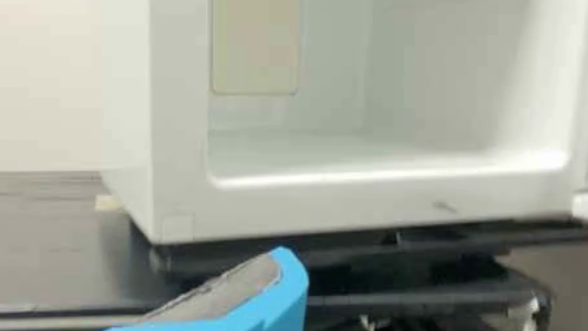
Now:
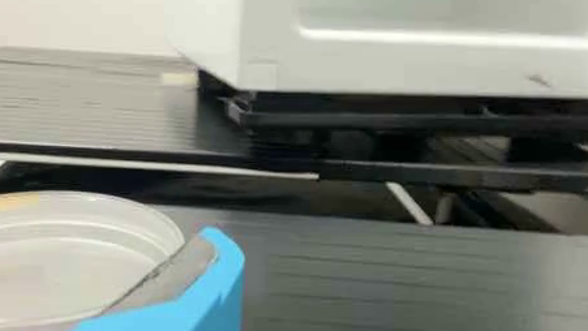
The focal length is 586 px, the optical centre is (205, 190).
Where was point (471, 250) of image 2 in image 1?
out of view
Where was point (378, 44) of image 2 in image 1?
[290, 188]
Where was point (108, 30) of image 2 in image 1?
[46, 147]
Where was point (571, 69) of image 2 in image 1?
[473, 195]
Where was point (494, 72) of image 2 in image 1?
[402, 204]
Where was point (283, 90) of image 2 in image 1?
[203, 238]
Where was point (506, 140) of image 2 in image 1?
[425, 260]
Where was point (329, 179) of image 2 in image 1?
hidden
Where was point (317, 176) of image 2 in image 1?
hidden
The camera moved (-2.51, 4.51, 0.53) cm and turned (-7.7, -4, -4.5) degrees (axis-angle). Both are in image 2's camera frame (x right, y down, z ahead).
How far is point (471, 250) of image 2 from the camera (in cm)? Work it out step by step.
In image 1: out of view, so can't triangulate
Depth: about 25.9 cm
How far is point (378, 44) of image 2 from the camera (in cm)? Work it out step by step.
In image 1: (290, 188)
Lens distortion: small
Corrected for the turn = (290, 188) rotated by (7.7, 4, 4.5) degrees = (336, 117)
Shift in y = 117 - 44 = 73 px
Pixels from centre = 117 - 190 = -73 px
Depth = (focal length * move down - pixels from centre * move ahead) / shift = (586 * 4.51 - (-73) * 0.53) / 73 = (2642.86 - (-38.69)) / 73 = 2681.55 / 73 = 36.7 cm
